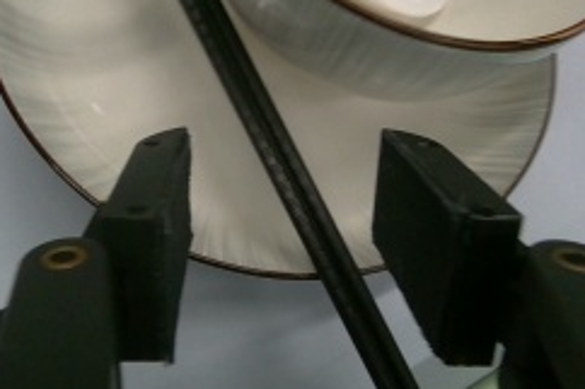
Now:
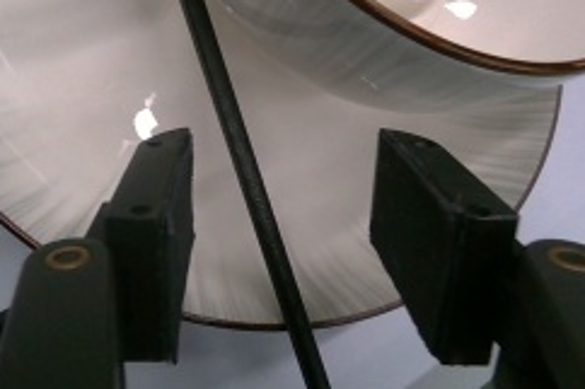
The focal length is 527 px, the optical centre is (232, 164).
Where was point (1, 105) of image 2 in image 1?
[72, 105]
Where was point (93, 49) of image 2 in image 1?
[145, 64]
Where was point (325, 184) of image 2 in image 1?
[342, 173]
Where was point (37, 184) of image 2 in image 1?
[99, 164]
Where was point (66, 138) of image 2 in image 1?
[123, 133]
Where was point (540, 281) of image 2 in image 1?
on the gripper
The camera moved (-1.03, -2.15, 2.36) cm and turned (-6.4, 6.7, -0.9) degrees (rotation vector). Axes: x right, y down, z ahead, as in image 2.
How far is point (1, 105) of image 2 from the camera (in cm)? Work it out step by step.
In image 1: (72, 105)
Lens distortion: small
With the camera's turn undone = (72, 105) rotated by (6.4, -6.7, 0.9) degrees = (-1, 37)
Shift in y = 37 - 105 = -68 px
Pixels from centre = 37 - 164 = -127 px
Depth = (focal length × move down - pixels from centre × move ahead) / shift = (527 × (-2.15) - (-127) × 2.36) / (-68) = (-1133.05 - (-299.72)) / (-68) = -833.33 / (-68) = 12.3 cm
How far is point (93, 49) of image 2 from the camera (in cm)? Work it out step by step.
In image 1: (145, 64)
Lens distortion: small
With the camera's turn undone = (145, 64) rotated by (6.4, -6.7, 0.9) degrees = (79, -4)
Shift in y = -4 - 49 = -53 px
Pixels from centre = -4 - 164 = -168 px
Depth = (focal length × move down - pixels from centre × move ahead) / shift = (527 × (-2.15) - (-168) × 2.36) / (-53) = (-1133.05 - (-396.48)) / (-53) = -736.57 / (-53) = 13.9 cm
